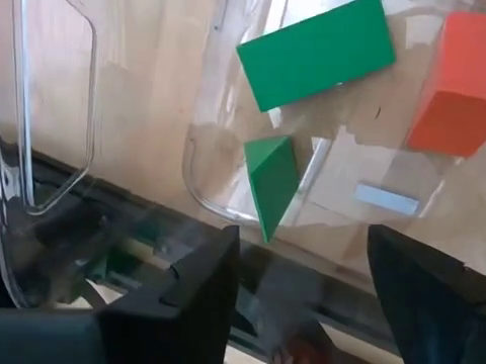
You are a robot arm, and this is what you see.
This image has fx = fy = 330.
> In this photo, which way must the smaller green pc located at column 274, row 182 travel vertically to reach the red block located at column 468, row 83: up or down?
up
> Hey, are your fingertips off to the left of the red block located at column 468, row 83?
yes
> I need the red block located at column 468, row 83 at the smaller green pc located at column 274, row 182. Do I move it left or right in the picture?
left
